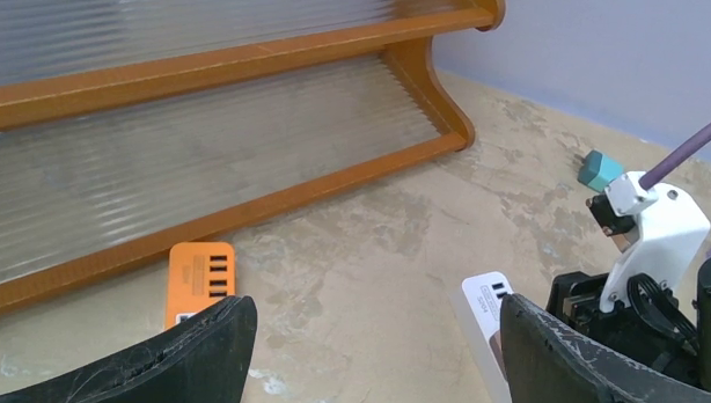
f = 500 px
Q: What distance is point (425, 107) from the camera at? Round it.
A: 23 inches
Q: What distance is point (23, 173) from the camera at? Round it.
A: 18 inches
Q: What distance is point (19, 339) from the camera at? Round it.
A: 15 inches
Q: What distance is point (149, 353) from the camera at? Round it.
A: 4 inches
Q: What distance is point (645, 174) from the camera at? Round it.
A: 10 inches
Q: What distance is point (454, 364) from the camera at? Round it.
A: 17 inches
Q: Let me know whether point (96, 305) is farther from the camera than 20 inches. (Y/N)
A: N
